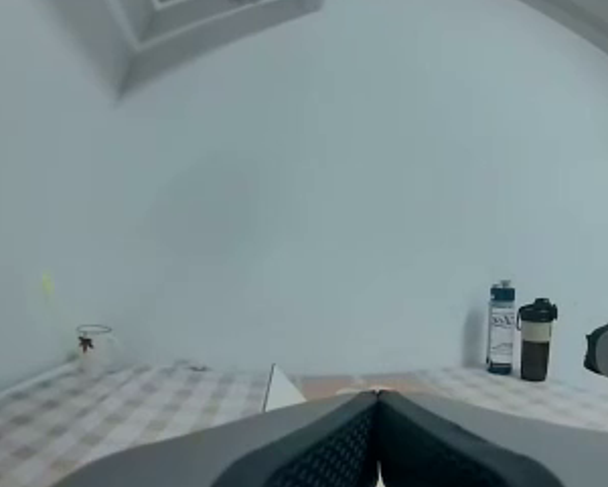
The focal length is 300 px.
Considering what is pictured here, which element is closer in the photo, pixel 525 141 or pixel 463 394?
pixel 463 394

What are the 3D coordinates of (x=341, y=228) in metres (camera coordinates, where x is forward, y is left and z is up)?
(0.800, -0.097, 0.040)

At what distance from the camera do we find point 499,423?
0.068 metres

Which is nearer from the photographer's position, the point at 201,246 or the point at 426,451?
the point at 426,451

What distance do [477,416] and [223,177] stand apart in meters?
0.793

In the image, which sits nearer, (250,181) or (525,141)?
(250,181)

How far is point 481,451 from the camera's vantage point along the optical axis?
0.057 metres

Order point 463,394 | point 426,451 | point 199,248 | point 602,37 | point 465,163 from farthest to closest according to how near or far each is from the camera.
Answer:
point 602,37 → point 465,163 → point 199,248 → point 463,394 → point 426,451

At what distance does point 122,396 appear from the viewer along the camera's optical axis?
528mm

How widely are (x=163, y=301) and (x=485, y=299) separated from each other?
889 millimetres

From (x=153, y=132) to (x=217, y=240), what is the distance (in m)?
0.344

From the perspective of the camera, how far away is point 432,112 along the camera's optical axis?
862 millimetres

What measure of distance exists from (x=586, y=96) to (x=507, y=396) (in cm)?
144.3

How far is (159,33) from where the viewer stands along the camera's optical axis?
0.822m

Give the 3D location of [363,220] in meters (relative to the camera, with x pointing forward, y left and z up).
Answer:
(0.807, -0.158, 0.063)

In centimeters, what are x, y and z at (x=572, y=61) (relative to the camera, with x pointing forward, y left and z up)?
(98.1, -126.5, 91.1)

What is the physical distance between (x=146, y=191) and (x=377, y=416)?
2.697 ft

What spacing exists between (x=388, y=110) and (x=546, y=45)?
1.001 metres

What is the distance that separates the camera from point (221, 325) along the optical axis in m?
0.754

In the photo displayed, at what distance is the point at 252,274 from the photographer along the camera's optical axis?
2.535 ft

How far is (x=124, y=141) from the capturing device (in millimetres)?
783

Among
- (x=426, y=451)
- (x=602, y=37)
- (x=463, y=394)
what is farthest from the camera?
(x=602, y=37)

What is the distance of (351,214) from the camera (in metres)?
0.806
